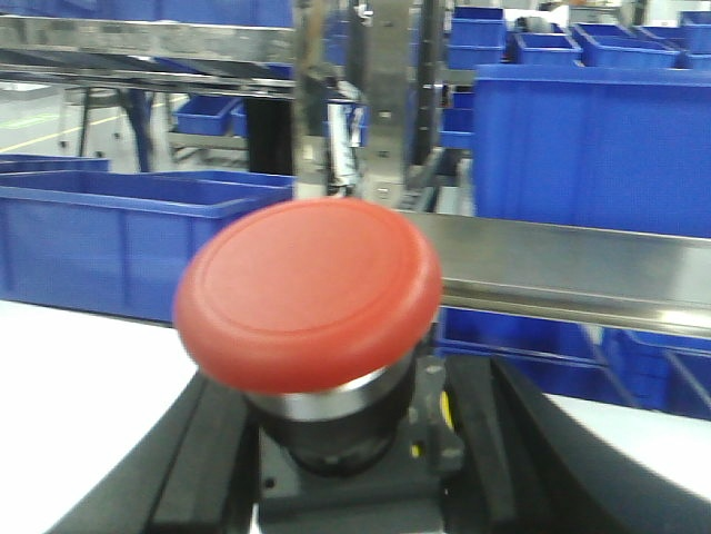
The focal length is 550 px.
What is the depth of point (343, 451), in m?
0.084
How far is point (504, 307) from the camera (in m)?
0.569
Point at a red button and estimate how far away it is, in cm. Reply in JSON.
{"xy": [312, 294], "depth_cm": 7.4}
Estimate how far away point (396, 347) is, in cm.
7.1
